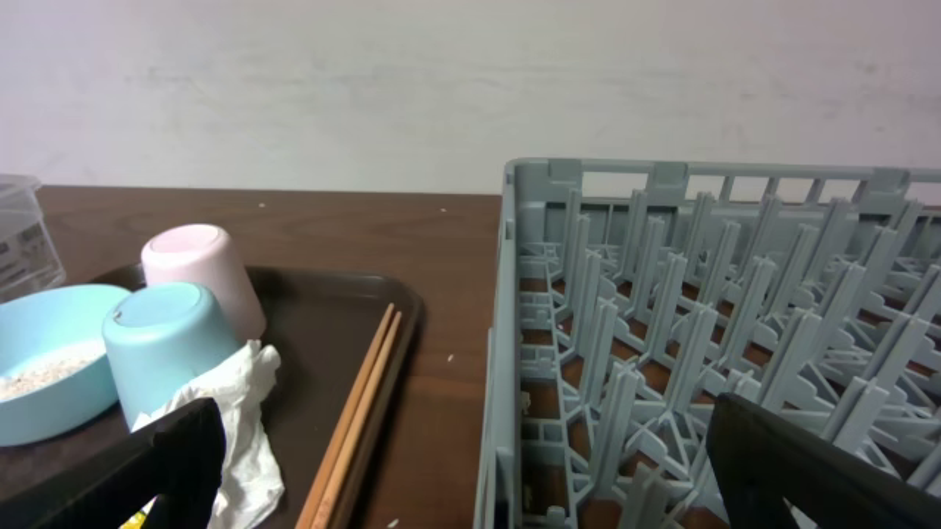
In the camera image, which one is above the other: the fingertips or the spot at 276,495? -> the fingertips
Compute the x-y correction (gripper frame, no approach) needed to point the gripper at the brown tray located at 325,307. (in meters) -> left by 0.120, down by 0.130
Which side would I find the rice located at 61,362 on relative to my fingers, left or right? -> left
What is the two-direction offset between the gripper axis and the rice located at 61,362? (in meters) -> left by 0.289, down by 0.132
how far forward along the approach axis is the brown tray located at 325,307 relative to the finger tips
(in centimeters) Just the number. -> 27.7
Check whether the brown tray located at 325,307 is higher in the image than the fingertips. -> yes
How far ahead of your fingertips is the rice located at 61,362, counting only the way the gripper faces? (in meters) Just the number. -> 0.202
